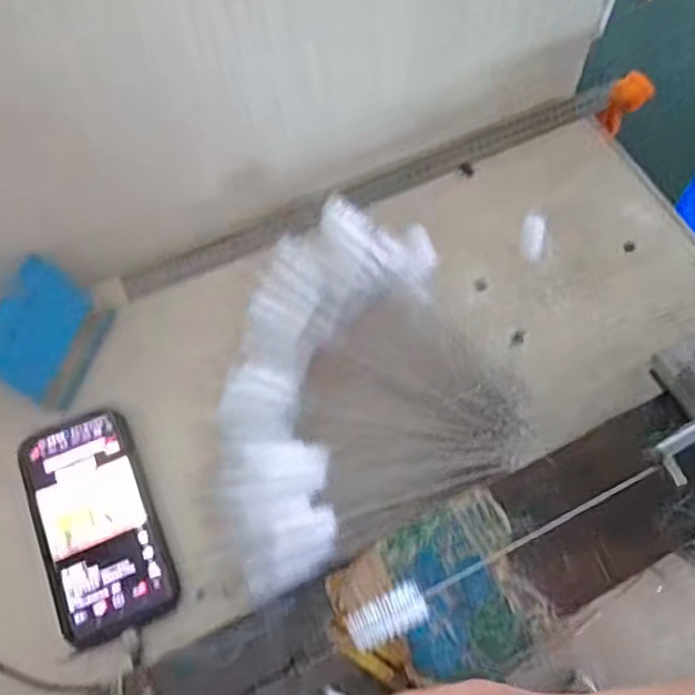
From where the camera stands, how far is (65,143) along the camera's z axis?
504 millimetres

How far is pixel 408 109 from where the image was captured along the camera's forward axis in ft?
1.967

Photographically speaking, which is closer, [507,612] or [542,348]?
[507,612]

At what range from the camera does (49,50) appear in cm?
44.7

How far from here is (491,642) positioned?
409 mm

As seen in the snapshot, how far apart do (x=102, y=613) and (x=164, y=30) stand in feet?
1.301

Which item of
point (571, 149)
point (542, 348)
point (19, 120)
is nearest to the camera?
point (19, 120)

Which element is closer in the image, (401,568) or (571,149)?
(401,568)

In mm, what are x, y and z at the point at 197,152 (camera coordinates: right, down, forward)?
(-116, -153, 550)

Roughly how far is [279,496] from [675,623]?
0.993 feet

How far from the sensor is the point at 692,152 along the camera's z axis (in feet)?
4.359

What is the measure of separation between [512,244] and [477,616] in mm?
335

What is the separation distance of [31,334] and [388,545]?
32.2 centimetres

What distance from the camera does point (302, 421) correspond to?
0.491m

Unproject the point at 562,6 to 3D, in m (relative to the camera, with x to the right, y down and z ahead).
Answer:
(0.192, -0.301, 0.600)

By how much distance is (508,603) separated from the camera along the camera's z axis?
0.420m

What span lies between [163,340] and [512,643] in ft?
1.150

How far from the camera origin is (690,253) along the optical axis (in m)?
0.601

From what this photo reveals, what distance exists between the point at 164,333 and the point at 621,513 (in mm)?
379

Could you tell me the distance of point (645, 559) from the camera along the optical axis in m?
0.437

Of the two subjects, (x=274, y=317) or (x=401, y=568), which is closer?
(x=401, y=568)

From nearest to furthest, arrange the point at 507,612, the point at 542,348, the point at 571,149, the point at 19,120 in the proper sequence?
the point at 507,612 → the point at 19,120 → the point at 542,348 → the point at 571,149

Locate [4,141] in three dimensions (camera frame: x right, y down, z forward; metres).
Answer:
(-0.231, -0.138, 0.484)
